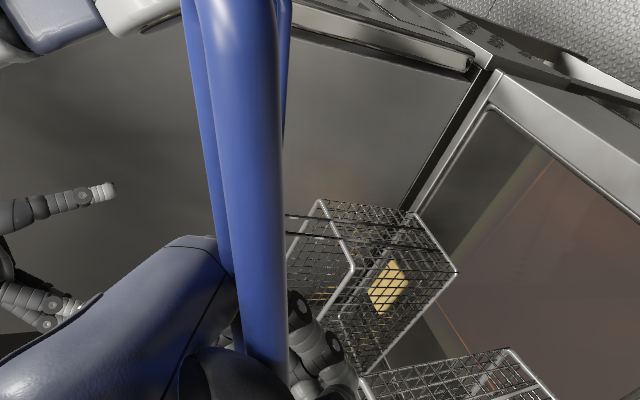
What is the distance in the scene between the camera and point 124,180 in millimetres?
548

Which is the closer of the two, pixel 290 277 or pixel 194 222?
pixel 194 222

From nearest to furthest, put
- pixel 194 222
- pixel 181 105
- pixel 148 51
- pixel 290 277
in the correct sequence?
pixel 148 51
pixel 181 105
pixel 194 222
pixel 290 277

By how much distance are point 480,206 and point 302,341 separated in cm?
71.9

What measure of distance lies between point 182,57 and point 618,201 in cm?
53.2

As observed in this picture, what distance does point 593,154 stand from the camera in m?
0.480

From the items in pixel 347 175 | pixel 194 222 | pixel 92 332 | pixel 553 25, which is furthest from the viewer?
pixel 553 25

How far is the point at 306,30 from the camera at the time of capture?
1.649ft

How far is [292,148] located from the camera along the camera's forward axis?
608 millimetres

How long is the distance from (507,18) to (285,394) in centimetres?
199.2

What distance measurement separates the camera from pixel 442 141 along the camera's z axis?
2.322 feet

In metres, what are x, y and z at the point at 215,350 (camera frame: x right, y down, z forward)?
(-0.026, 0.037, 0.098)

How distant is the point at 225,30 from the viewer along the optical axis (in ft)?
0.197

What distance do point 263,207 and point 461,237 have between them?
84.3cm

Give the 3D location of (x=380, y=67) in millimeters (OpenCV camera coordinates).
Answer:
(86, -188, 566)

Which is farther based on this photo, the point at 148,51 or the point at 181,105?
the point at 181,105

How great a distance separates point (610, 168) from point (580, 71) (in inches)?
41.02

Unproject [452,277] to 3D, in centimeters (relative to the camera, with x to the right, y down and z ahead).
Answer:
(20.3, 11.9, 61.0)

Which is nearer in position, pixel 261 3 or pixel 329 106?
pixel 261 3

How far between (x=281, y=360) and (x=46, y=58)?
0.462 meters

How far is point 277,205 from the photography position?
81 mm

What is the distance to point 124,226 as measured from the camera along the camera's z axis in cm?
59.9

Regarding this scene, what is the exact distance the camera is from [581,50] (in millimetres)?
1437
